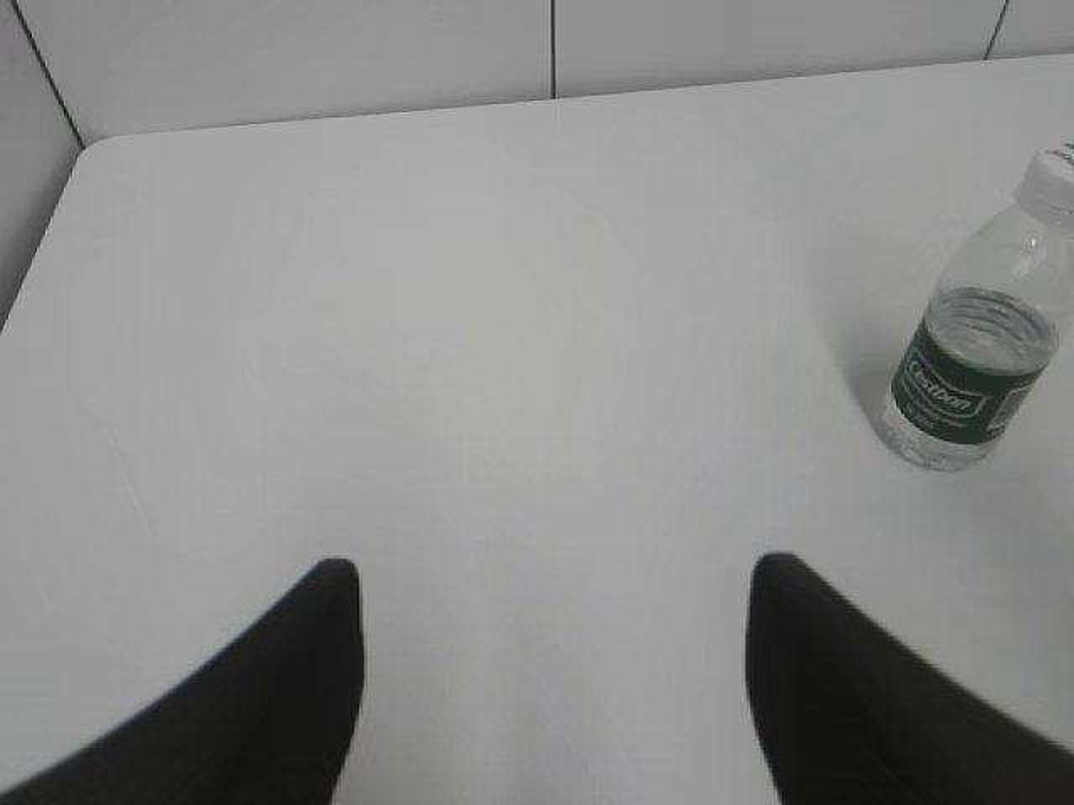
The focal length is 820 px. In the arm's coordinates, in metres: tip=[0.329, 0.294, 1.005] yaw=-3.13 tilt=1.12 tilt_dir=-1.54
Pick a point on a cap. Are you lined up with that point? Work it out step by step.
Cap: at (1046, 193)
Spot straight below the gripper: below the picture
Offset right in the picture ≈ 0.209 m
Offset up in the picture ≈ 0.244 m
Picture right, in the arm's axes = (cos(yaw), sin(yaw)) = (cos(-3.13), sin(-3.13)) = (-1.000, -0.012)
Picture up, in the arm's axes = (-sin(yaw), cos(yaw)) = (0.012, -1.000)
Move = offset right * picture right + offset up * picture up = 0.209 * (-1.000, -0.012) + 0.244 * (0.012, -1.000) = (-0.206, -0.247) m
New position = tip + move = (0.329, 0.294) + (-0.206, -0.247) = (0.123, 0.047) m
Distance to move = sqrt((-0.206)^2 + (-0.247)^2) = 0.322 m
Lined up (within 0.02 m)? 0.322 >= 0.02, so no
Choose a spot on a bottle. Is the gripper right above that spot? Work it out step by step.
Bottle: at (1001, 306)
Spot straight below the gripper: below the picture
Offset right in the picture ≈ 0.199 m
Offset up in the picture ≈ 0.223 m
Picture right, in the arm's axes = (cos(yaw), sin(yaw)) = (cos(-3.13), sin(-3.13)) = (-1.000, -0.012)
Picture up, in the arm's axes = (-sin(yaw), cos(yaw)) = (0.012, -1.000)
Move = offset right * picture right + offset up * picture up = 0.199 * (-1.000, -0.012) + 0.223 * (0.012, -1.000) = (-0.196, -0.225) m
New position = tip + move = (0.329, 0.294) + (-0.196, -0.225) = (0.133, 0.069) m
Distance to move = sqrt((-0.196)^2 + (-0.225)^2) = 0.298 m
Lined up (within 0.02 m)? 0.298 >= 0.02, so no
